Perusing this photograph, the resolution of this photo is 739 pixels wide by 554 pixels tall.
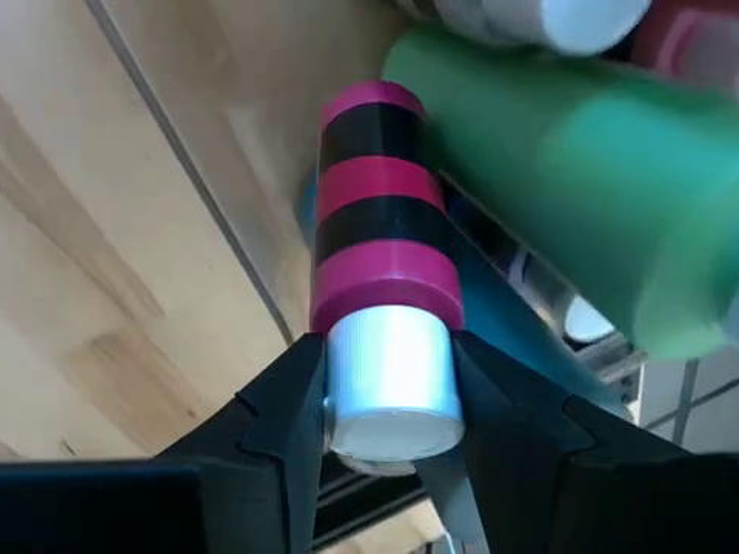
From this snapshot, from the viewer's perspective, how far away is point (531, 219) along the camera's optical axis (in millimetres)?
114

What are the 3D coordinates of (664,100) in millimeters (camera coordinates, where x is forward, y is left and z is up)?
(98, -57, 34)

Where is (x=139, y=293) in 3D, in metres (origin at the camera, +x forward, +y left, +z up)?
(0.209, 0.098, -0.007)

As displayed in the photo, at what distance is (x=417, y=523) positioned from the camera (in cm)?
38.0

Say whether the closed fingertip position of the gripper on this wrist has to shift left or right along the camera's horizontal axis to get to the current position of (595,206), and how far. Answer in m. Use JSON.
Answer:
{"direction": "right", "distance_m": 0.037}

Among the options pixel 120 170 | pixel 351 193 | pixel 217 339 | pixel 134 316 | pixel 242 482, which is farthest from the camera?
pixel 217 339

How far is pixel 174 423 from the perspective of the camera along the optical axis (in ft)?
0.84

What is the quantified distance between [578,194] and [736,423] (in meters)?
3.27

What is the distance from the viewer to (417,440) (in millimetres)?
96

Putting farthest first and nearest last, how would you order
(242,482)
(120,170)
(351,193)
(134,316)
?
(134,316) > (120,170) > (351,193) > (242,482)

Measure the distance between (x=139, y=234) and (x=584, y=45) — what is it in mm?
167

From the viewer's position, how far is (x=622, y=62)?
132 millimetres

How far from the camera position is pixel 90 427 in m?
0.24

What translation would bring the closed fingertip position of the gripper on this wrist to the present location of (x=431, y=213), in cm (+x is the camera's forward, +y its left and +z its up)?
(0.8, -0.8, 3.2)

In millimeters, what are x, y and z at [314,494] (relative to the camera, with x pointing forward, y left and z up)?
(87, 10, -38)

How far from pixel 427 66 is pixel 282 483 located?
0.438 ft

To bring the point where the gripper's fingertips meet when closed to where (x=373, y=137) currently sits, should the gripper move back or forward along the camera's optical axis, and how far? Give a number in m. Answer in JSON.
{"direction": "forward", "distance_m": 0.018}

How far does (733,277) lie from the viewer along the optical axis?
8.8cm

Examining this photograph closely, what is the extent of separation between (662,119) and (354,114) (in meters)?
0.07

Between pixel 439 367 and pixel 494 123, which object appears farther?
pixel 494 123

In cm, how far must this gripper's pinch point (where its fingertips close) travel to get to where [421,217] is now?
3.2

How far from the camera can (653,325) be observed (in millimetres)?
94

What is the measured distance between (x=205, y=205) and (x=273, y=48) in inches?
2.58

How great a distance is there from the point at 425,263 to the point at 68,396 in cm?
20.2

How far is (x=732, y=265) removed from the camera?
0.286ft

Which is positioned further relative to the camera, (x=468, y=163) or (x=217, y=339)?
(x=217, y=339)

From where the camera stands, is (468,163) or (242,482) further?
(468,163)
